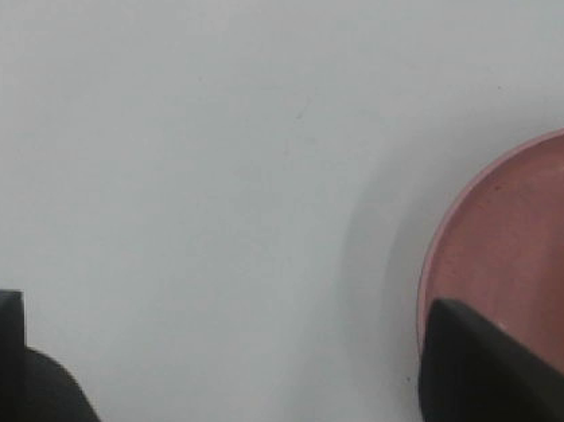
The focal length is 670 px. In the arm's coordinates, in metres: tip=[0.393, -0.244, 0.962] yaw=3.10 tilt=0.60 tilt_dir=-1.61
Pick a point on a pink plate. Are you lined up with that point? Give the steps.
Pink plate: at (520, 242)
Where the gripper would land, going straight down: (219, 336)
Gap right in the picture ≈ 0.147 m
Gap up in the picture ≈ 0.045 m
Picture right, in the arm's axes = (cos(yaw), sin(yaw)) = (cos(3.10), sin(3.10)) = (-0.999, 0.042)
Picture up, in the arm's axes = (-sin(yaw), cos(yaw)) = (-0.042, -0.999)
Move = gap right · picture right + gap up · picture up = 0.147 · (-0.999, 0.042) + 0.045 · (-0.042, -0.999) = (-0.149, -0.039) m
Goal = tip + move = (0.393, -0.244) + (-0.149, -0.039) = (0.244, -0.283) m
Length of the move = √((-0.149)² + (-0.039)²) = 0.154 m
Lined up (within 0.02 m)? 0.154 ≥ 0.02, so no
